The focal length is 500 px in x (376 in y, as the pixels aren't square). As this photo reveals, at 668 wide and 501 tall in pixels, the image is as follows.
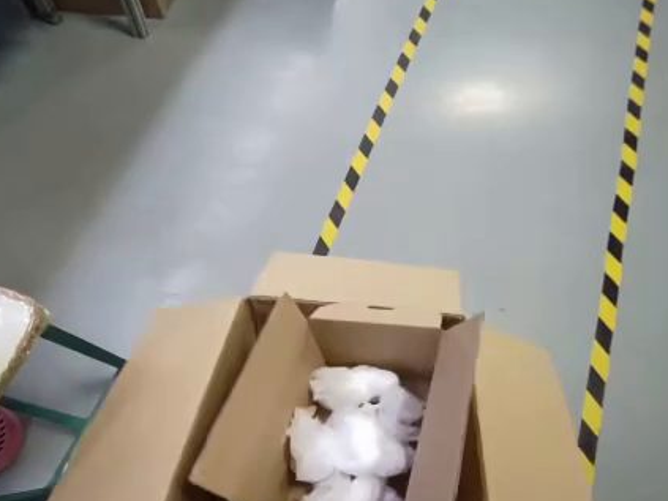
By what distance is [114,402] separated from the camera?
0.606 m

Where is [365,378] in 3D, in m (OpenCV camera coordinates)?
(0.044, 0.242, 0.682)

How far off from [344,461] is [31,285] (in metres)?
1.009

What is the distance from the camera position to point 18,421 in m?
0.994

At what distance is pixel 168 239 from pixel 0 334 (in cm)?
78.9

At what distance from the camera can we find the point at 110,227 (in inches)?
50.81

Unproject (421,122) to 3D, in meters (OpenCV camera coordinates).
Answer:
(0.238, -0.466, 1.497)

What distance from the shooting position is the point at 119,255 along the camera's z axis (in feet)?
4.030

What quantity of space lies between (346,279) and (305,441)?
1.055 ft

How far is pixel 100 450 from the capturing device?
1.817 ft

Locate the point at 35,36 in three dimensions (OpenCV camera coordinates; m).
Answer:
(-0.993, -0.931, 1.675)

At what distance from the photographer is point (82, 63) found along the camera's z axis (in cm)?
163.1

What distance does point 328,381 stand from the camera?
2.186 ft

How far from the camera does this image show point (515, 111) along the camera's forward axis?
5.030 ft

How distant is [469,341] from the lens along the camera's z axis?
1.745 ft

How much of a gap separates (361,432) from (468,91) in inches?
54.34
